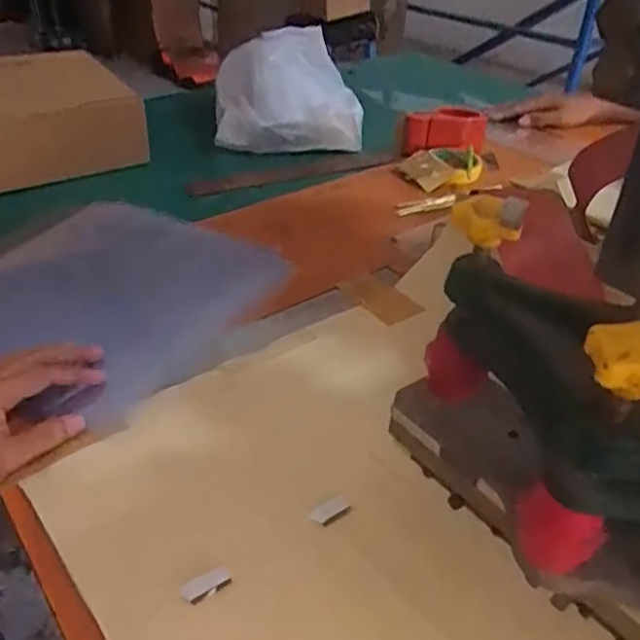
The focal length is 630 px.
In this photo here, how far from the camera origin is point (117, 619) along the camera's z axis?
378mm

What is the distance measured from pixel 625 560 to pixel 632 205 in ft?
0.562

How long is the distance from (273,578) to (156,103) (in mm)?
958

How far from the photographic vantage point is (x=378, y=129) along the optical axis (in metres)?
1.321

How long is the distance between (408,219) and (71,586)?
0.590 meters

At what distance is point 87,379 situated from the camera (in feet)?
1.767

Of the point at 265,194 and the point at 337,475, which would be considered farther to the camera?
the point at 265,194

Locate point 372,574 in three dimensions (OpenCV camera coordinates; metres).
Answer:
(0.035, 0.169, 0.420)

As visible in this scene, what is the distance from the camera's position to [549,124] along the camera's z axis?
113.2cm

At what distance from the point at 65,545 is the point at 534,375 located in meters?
0.319

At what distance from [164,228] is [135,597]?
519 mm

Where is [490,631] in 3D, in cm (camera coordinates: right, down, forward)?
(10.7, 19.6, 39.7)

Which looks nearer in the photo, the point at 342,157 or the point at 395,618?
the point at 395,618

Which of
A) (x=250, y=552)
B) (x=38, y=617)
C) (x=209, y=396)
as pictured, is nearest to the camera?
(x=250, y=552)

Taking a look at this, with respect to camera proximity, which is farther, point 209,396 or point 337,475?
point 209,396

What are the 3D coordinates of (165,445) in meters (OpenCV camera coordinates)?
(-0.119, 0.098, 0.489)

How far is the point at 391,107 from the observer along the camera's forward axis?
1304 mm

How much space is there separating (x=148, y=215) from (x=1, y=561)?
89.4cm

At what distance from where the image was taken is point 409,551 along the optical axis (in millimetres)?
440

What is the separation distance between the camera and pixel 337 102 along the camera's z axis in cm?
115.5

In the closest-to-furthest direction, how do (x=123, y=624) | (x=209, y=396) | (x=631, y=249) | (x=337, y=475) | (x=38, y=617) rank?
1. (x=631, y=249)
2. (x=123, y=624)
3. (x=337, y=475)
4. (x=209, y=396)
5. (x=38, y=617)

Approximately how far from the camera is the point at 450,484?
0.394m

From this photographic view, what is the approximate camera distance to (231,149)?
1.038m
